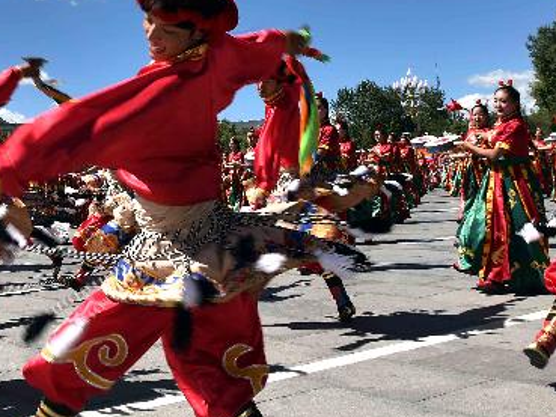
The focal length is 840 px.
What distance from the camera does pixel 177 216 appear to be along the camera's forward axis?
3068mm

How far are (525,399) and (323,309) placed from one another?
3.49 metres

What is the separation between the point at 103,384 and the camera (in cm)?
321

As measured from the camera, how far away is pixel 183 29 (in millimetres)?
3050

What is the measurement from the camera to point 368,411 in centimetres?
451

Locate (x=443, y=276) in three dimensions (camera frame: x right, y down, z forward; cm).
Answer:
(189, 76, 970)

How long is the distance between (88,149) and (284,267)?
2.64 feet

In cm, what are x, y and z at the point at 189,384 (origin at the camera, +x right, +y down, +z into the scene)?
(-34, 66, 325)

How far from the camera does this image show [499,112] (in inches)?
323

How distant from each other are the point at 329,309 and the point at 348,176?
14.2 ft

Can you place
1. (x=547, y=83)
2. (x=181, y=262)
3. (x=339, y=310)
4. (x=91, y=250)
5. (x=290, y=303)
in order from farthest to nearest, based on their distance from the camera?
(x=547, y=83)
(x=290, y=303)
(x=339, y=310)
(x=91, y=250)
(x=181, y=262)

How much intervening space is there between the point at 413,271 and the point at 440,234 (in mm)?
5334

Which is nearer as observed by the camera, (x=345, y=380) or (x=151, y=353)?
(x=345, y=380)

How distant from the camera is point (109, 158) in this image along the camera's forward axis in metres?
2.90

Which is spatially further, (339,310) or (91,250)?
(339,310)

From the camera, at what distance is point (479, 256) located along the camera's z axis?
28.3 ft

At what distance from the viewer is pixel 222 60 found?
10.2 feet

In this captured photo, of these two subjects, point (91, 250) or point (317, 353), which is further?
point (317, 353)

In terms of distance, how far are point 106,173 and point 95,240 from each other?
1.04 feet

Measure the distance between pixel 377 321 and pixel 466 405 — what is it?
2.59 m

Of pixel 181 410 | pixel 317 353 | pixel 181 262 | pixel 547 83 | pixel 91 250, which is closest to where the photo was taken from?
pixel 181 262

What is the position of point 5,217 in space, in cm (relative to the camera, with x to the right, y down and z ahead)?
(-98, 3, 305)

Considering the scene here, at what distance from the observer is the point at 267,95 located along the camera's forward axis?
6.10 m
